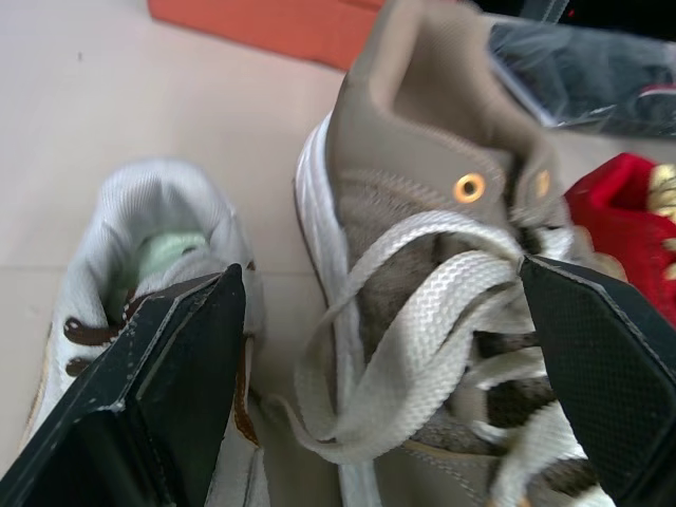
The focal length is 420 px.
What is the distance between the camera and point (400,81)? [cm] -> 14.9 centimetres.
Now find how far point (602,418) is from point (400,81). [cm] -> 12.1 centimetres.
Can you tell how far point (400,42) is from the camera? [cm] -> 14.6 centimetres.
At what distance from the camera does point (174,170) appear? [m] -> 0.142 metres.
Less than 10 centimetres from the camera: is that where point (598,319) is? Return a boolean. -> True
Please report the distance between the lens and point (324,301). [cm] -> 17.2 centimetres.
